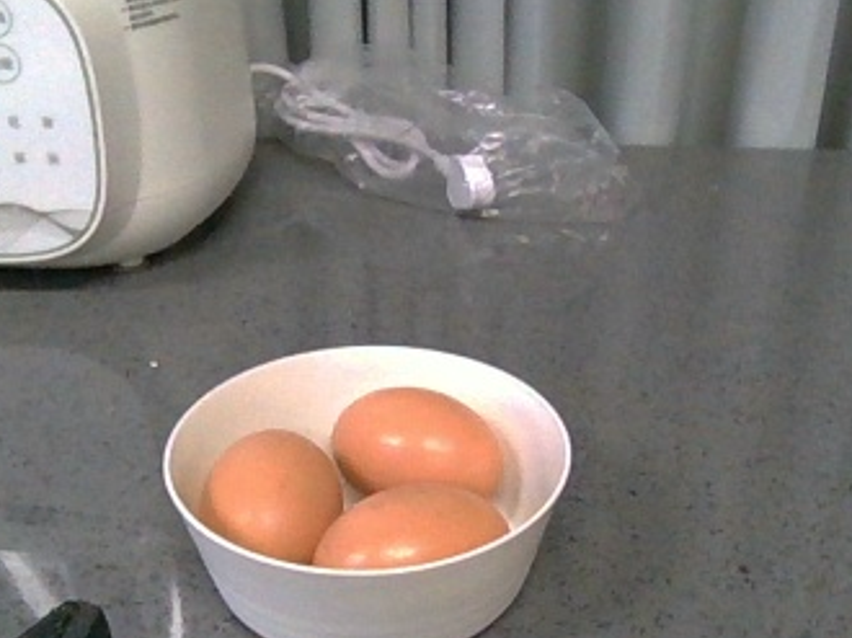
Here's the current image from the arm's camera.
**In physical terms, which is narrower: the white bowl @ <321, 613> or the egg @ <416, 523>?**
The egg

**For the white bowl @ <321, 613> to reach the location of the egg @ <416, 523>, what distances along the camera's left/right, up/down and forward/back are needed?**
Right by 2.5 cm / up by 2.2 cm / forward by 0.9 cm

